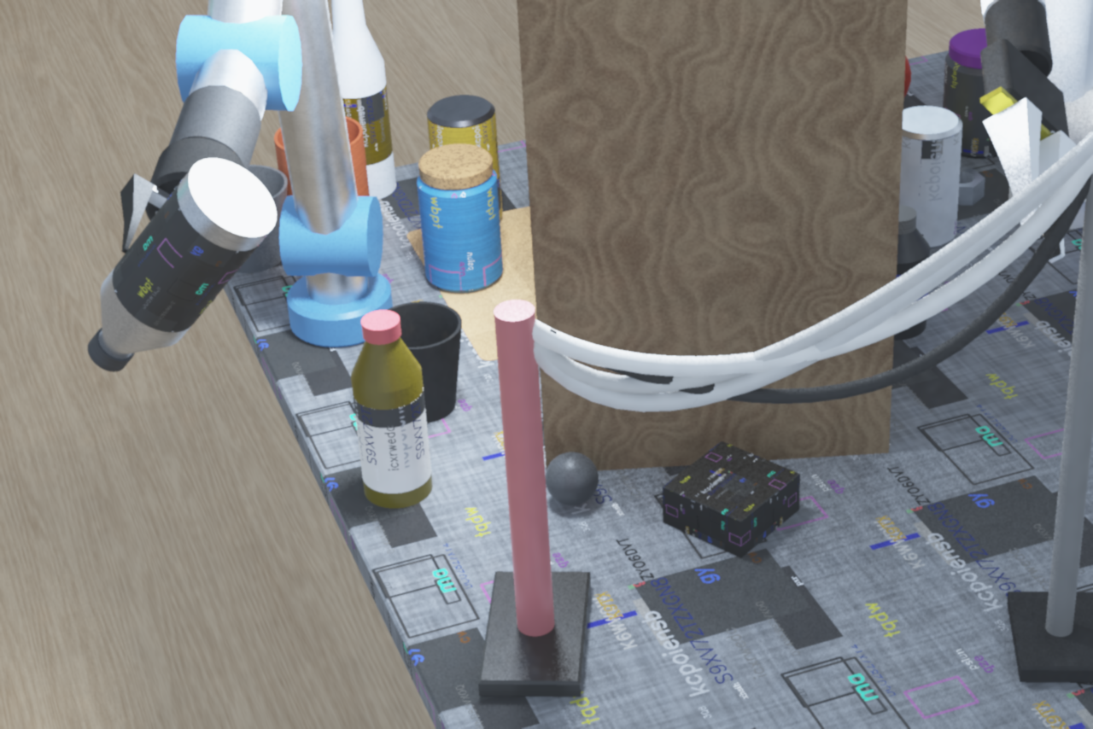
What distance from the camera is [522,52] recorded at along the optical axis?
5.171ft

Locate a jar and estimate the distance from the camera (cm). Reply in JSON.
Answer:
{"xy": [459, 218], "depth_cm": 198.0}

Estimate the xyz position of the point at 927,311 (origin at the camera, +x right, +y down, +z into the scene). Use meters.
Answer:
(0.249, -0.035, 1.418)

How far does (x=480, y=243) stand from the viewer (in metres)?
2.001

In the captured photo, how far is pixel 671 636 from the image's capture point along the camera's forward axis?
62.92 inches

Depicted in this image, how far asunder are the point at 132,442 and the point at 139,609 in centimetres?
37.2

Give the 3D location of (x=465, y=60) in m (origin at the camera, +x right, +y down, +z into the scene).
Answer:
(-0.148, -0.558, 3.978)

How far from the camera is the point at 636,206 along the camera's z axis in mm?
1648

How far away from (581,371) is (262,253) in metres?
0.682

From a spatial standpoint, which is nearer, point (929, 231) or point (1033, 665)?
point (1033, 665)

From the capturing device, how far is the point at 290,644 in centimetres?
260.0

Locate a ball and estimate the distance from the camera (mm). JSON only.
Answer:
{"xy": [571, 478], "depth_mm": 1714}

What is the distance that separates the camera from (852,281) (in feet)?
5.544

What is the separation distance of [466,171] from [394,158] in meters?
1.711

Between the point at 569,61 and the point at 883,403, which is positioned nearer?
the point at 569,61

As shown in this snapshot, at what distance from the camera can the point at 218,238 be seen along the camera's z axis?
1.394m

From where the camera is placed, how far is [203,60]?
1.622m

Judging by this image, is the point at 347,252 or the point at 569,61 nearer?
the point at 569,61

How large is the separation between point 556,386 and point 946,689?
15.76 inches
